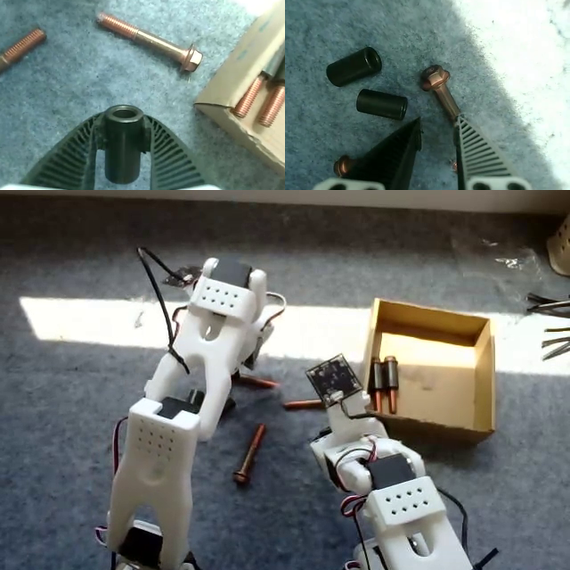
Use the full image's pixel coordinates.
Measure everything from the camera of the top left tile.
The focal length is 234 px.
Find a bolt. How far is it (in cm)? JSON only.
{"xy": [149, 43], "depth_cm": 15.8}
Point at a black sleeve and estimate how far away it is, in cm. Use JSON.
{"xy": [121, 143], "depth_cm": 11.5}
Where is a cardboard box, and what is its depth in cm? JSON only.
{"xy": [233, 71], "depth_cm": 13.5}
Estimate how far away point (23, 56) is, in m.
0.154
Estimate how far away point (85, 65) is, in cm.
15.9
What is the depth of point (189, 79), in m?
0.164
